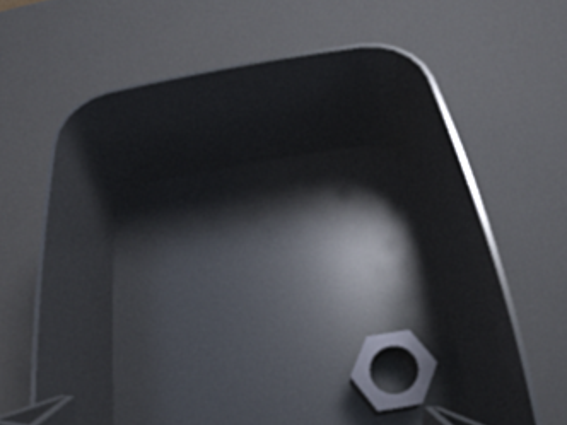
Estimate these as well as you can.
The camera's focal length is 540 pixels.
the bin seen at (267,294) depth estimate: 0.253m
depth at the nut seen at (402,350): 0.222m
depth of the point at (533,396): 0.149m
the point at (207,251) distance from the nut seen at (402,350): 0.108m
